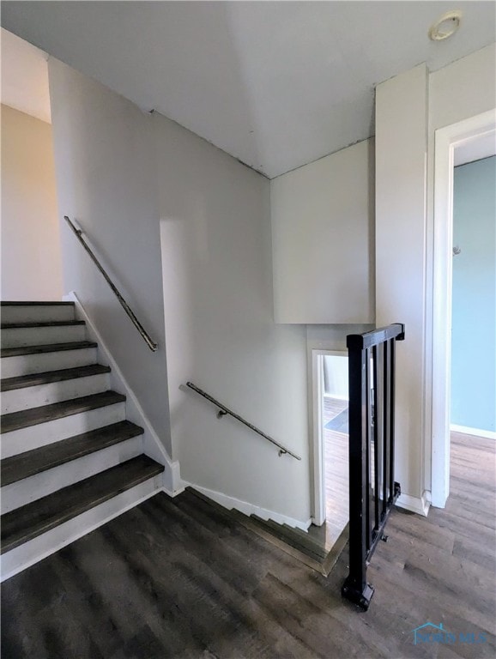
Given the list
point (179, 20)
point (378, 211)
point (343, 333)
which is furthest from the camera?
point (343, 333)

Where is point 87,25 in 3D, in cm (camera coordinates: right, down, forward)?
(-65, -124, 108)

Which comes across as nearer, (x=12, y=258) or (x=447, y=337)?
(x=447, y=337)

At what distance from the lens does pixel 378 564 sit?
1088 mm

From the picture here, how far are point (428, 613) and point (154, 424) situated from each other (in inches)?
61.2

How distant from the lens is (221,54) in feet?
4.05

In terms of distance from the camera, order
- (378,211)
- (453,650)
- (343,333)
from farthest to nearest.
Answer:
1. (343,333)
2. (378,211)
3. (453,650)

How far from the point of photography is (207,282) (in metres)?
1.88

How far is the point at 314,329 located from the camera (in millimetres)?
2572

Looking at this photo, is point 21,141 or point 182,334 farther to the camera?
point 21,141

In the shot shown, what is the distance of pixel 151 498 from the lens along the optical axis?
164cm

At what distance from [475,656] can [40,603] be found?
152 centimetres

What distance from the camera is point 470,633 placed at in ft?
2.78

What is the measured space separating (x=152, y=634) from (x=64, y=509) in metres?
0.74

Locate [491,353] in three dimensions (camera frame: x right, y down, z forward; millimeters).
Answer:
(1985, 200, 2162)

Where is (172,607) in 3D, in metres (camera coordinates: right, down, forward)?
(-0.29, 1.05, 1.00)

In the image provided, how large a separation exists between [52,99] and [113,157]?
1400 mm

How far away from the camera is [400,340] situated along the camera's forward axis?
4.48ft

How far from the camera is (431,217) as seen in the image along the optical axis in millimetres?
1309

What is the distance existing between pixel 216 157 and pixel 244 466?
2.46 metres

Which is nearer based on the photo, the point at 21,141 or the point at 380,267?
the point at 380,267

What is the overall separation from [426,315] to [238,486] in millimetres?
1887

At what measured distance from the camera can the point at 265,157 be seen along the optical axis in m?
2.04
